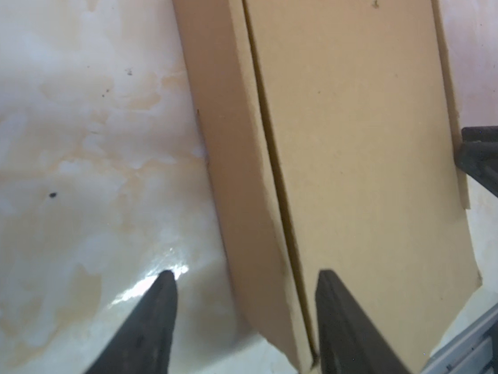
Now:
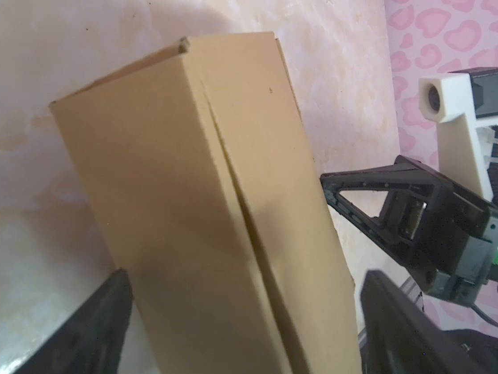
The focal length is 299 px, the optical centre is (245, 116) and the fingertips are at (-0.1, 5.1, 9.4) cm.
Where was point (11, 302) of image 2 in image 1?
[161, 241]
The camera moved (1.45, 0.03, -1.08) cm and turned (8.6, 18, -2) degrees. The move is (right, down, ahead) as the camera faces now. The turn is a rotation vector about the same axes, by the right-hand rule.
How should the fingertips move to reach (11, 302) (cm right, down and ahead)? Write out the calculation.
In image 1: (161, 241)
Lens distortion: small
Without the rotation = (161, 241) rotated by (-8.6, -18, 2) degrees = (25, 320)
Disparity in y = 320 - 302 = 18 px
Pixels from centre = 320 - 116 = 204 px
Depth = (focal length · move down - pixels from centre · move ahead) / disparity = (299 · 0.03 - 204 · (-1.08)) / 18 = (8.97 - (-220.32)) / 18 = 229.29 / 18 = 12.7 cm
Right of the camera ≈ -9.9 cm
Down from the camera ≈ 7.4 cm
Offset = (right, down, depth) - fingertips = (-9.9, 7.4, 12.7) - (-0.1, 5.1, 9.4) = (-9.8, 2.3, 3.3) cm
Between the fingers? no
